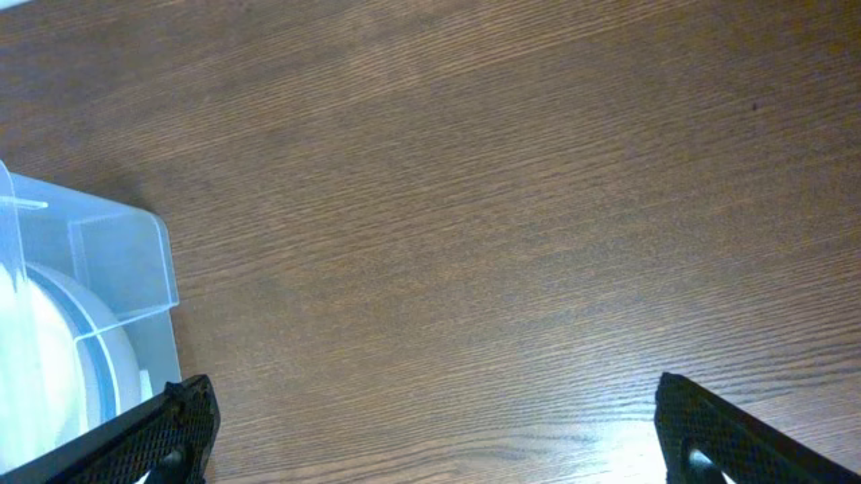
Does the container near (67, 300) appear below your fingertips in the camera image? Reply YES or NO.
NO
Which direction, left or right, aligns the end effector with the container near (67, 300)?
left
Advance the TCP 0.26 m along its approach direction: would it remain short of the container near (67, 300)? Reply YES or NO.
NO
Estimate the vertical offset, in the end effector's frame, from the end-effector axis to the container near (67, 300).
0.076 m down
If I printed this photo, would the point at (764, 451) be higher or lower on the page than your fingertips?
lower
